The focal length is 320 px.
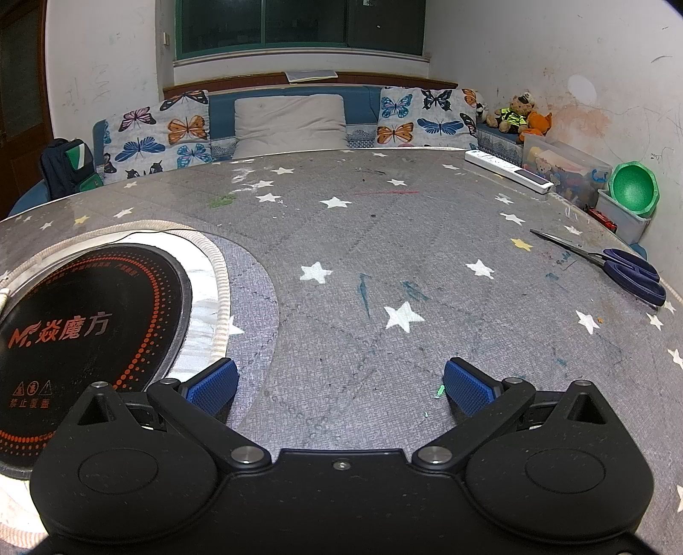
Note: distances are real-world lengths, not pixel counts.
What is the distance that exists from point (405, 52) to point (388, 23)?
1.040 feet

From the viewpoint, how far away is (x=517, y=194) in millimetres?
357

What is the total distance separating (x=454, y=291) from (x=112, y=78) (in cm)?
209.0

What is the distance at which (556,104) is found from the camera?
4.023 feet

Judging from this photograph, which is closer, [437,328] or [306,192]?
[437,328]

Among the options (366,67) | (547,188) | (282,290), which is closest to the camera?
(282,290)

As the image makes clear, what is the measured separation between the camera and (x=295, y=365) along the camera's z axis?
0.151 meters

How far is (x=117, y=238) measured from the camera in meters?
0.254

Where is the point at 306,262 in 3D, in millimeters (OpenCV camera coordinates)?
(-24, -16, 221)

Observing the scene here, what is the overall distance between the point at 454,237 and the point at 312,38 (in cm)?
257.7

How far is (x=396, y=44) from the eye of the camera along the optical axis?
2.122m

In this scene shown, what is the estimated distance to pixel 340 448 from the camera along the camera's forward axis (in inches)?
4.63

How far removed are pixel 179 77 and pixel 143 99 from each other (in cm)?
49.4

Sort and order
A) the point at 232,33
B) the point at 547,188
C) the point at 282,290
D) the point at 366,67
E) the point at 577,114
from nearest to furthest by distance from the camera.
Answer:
the point at 282,290, the point at 547,188, the point at 577,114, the point at 232,33, the point at 366,67

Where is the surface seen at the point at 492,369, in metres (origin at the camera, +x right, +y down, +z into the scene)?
(0.078, 0.043, 0.146)

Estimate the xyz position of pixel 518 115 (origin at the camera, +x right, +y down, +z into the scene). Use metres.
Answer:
(1.027, -0.987, 1.446)

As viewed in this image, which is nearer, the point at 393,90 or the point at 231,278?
the point at 231,278

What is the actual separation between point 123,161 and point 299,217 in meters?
1.495

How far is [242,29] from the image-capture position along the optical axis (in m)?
1.747

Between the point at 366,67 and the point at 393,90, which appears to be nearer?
the point at 393,90

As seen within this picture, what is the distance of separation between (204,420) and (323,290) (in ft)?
0.446

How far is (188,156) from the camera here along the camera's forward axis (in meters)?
1.344

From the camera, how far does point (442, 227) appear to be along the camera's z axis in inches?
10.57
